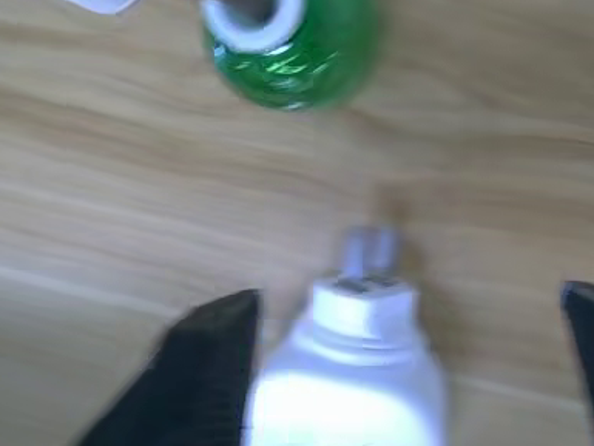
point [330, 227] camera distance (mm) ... 191
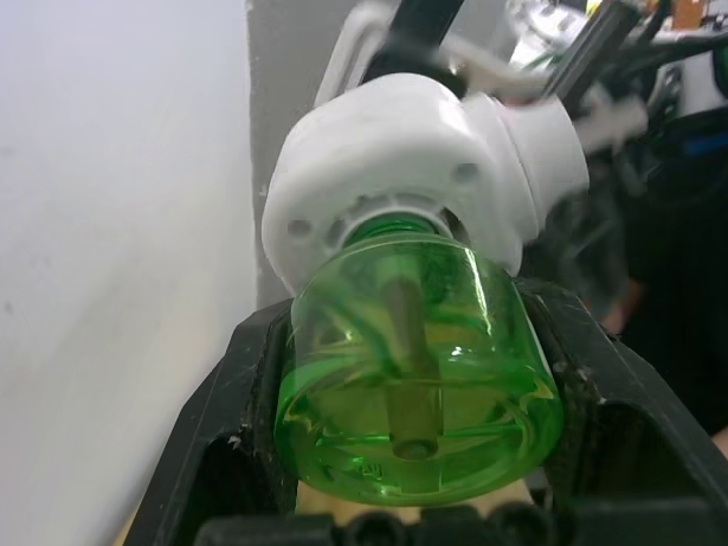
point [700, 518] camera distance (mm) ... 54
